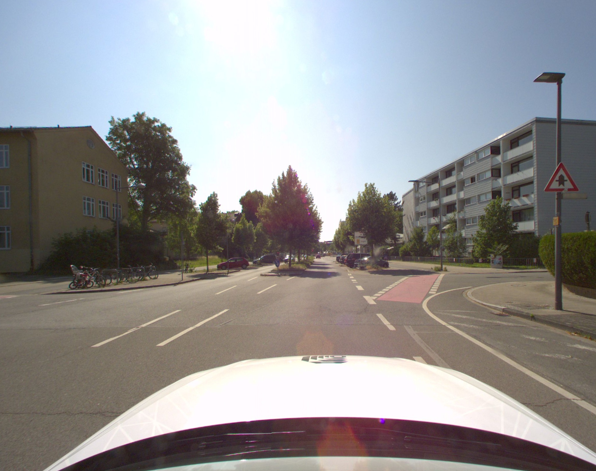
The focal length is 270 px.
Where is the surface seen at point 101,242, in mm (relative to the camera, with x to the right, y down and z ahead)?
(-17479, 746, 26059)

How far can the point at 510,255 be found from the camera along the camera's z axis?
22.4 meters

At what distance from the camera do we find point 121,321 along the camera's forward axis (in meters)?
6.68

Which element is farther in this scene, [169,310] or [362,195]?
[362,195]

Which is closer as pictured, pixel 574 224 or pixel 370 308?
pixel 370 308

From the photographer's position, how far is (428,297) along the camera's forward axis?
29.5ft

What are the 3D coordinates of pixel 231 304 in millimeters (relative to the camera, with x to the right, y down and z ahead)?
(-2020, 2142, 8609)

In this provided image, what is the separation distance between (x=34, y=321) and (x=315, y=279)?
38.6ft

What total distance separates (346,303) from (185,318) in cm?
447

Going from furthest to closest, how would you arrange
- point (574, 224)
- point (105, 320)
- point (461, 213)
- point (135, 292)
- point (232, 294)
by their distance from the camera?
point (461, 213) > point (574, 224) > point (135, 292) > point (232, 294) > point (105, 320)

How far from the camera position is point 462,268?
21.9 m

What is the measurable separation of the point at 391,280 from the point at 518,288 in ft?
19.1

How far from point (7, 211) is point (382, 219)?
33.3m

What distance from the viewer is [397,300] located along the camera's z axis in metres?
8.54

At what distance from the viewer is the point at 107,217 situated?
3422cm

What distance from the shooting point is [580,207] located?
25.4 meters

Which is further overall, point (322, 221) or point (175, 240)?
point (175, 240)

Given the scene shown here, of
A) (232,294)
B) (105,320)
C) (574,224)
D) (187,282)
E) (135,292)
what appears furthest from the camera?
(574,224)

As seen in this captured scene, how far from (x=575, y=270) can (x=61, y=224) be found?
37.3m

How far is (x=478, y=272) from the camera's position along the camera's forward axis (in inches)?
711

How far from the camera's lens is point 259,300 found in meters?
9.13

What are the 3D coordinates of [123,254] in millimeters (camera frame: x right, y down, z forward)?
(-16363, 1830, 27286)

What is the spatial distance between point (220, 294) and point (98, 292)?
751 centimetres
